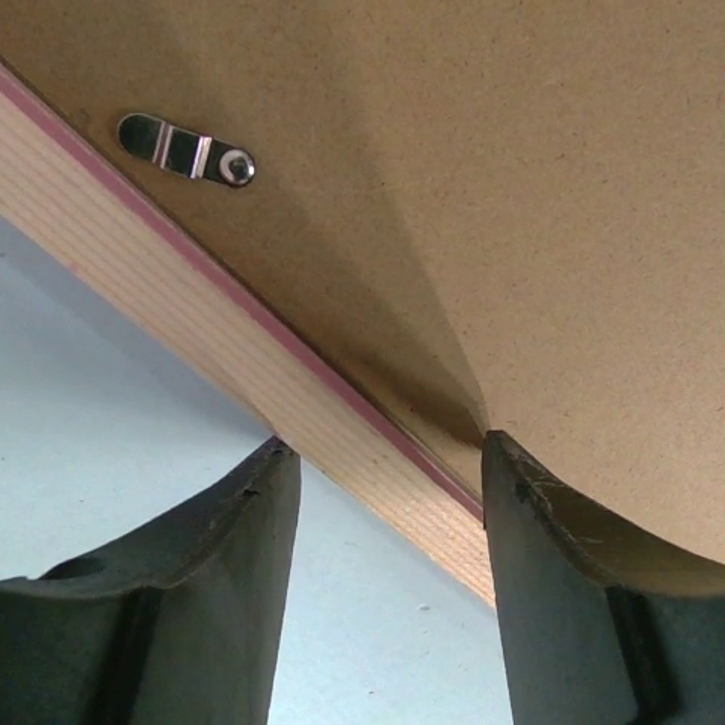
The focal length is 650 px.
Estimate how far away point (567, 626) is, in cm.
7.5
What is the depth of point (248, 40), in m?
0.114
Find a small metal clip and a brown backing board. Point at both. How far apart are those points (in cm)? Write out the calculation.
Small metal clip: pixel (163, 144), depth: about 11.7 cm
Brown backing board: pixel (635, 227), depth: about 14.6 cm
Offset across the image: about 9.6 cm
Depth offset = 14.6 - 11.7 = 2.9 cm
Distance = sqrt(offset across the image^2 + depth offset^2) = sqrt(9.6^2 + 2.9^2) = 10.0 cm
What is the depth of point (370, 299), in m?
0.140
